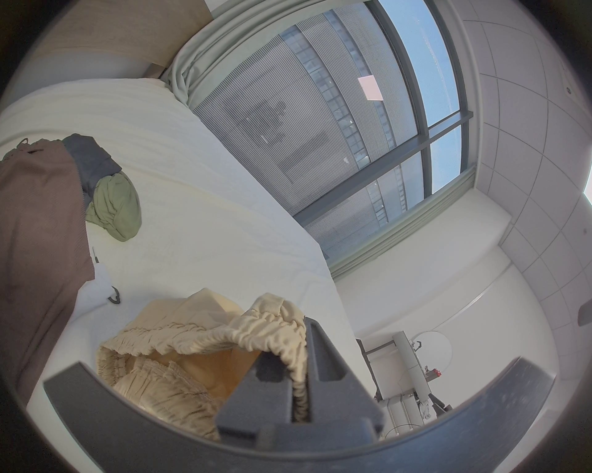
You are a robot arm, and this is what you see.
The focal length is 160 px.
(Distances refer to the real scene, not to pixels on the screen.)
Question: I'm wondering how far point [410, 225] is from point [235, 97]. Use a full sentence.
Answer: Going straight from point [235, 97] to point [410, 225] covers 2.25 meters.

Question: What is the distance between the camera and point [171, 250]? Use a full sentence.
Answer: The estimated depth of point [171, 250] from the camera is 0.28 meters.

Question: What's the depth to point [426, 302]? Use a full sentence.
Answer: Measured from the camera, point [426, 302] is 1.78 meters away.

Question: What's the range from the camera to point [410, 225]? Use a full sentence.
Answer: The picture puts point [410, 225] at a depth of 1.77 meters.

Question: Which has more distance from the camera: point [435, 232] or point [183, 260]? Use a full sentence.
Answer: Of point [183, 260] and point [435, 232], the one with the larger depth is point [435, 232].

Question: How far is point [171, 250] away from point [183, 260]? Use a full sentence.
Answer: The distance separating point [171, 250] and point [183, 260] is roughly 0.03 meters.

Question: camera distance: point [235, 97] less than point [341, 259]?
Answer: yes

